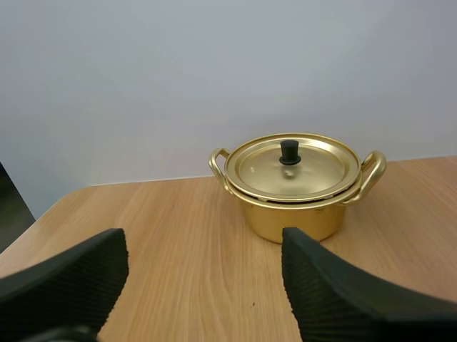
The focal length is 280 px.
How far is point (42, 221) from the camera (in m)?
0.432
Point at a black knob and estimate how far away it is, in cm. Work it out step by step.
Location: (289, 152)
Edges: (290, 140), (290, 164)
Size in pixels = 164 − 140 = 24 px
Physical size ≈ 3.1 cm
Distance = focal length × physical size ÷ size in pixels = 280 × 3.1 ÷ 24 = 36.2 cm
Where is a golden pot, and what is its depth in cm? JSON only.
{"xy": [293, 214], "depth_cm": 29.3}
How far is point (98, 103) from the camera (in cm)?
45.7
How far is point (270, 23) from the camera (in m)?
0.395
